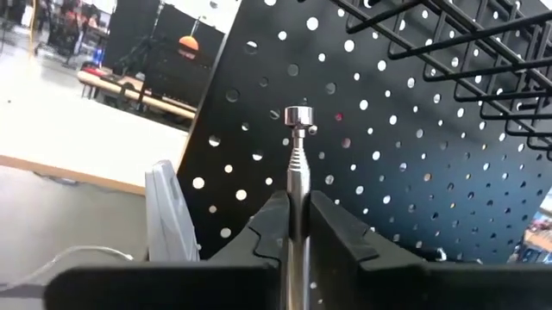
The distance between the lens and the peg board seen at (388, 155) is 18.7 centimeters.
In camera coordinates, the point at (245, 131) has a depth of 15.3 centimeters.
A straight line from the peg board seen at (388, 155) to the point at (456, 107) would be 6.2 centimeters long.
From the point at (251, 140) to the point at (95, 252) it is 167.9 centimeters.
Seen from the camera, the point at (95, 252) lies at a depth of 144.9 centimeters.
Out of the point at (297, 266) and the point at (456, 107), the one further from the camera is the point at (456, 107).
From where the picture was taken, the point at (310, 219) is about 9.9 centimeters away.
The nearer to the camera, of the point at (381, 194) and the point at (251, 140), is the point at (251, 140).
